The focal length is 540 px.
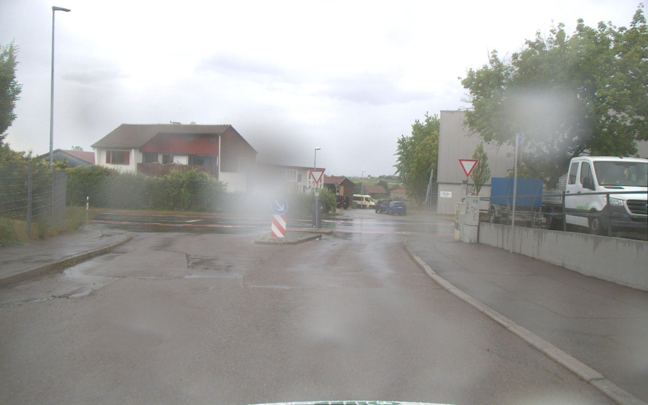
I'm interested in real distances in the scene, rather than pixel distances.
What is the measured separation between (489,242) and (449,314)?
10933 millimetres

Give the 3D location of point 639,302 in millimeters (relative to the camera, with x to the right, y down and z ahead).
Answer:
(4619, 1463, 8122)

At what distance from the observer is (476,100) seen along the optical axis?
22.5 meters

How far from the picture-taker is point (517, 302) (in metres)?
8.13

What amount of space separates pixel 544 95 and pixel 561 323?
15.6 m

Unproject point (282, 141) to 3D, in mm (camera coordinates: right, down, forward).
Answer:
(-2437, -2891, 28529)

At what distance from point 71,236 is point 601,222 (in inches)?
634

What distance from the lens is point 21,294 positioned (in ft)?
28.4

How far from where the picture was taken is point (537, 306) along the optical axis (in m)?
7.79

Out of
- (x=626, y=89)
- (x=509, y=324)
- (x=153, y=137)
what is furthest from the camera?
(x=153, y=137)

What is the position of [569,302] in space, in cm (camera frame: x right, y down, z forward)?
(353, 145, 801)

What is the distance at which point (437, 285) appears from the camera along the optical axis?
1025 cm

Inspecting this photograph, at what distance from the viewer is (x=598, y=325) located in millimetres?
6597

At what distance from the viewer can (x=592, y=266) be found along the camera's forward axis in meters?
10.8

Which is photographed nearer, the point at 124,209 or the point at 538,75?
the point at 538,75

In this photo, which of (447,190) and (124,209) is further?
(447,190)

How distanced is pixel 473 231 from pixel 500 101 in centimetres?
587

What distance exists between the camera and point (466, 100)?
25.5 m

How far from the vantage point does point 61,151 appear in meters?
59.5

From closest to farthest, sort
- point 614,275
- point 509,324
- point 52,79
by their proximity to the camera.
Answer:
point 509,324 < point 614,275 < point 52,79

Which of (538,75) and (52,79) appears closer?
(538,75)

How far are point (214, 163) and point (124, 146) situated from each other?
923cm

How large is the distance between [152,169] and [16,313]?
168 feet
